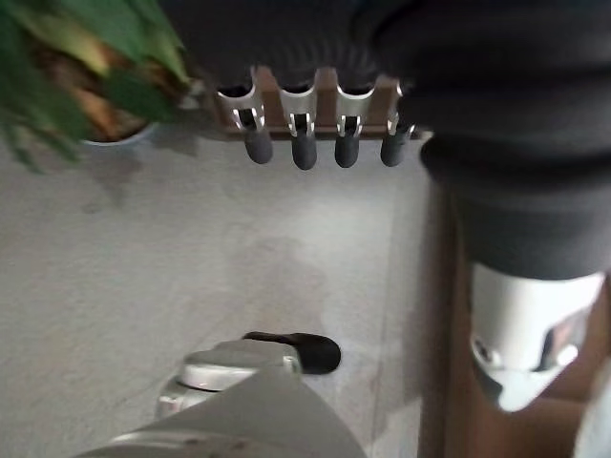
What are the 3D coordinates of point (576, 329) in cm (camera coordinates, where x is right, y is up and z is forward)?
(9.6, -3.1, 10.9)

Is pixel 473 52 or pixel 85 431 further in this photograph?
pixel 85 431

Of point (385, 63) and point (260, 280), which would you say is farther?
point (260, 280)

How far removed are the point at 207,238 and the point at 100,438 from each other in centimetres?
45.6

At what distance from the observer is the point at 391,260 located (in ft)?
2.165

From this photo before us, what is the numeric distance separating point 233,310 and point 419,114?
0.628 metres

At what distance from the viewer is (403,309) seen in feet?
2.086

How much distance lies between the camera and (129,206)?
2.380ft

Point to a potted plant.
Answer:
[76,67]

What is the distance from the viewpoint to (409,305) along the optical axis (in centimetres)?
63.7

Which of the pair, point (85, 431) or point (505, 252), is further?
point (85, 431)

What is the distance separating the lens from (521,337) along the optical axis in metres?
0.115

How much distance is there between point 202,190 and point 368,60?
0.722 m

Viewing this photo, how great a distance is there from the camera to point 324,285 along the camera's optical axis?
0.652m

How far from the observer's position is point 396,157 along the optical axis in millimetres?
189

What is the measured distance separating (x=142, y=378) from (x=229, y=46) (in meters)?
0.719

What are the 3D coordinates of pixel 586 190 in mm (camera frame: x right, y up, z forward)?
(62, 13, 67)

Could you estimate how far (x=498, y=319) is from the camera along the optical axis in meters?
0.116
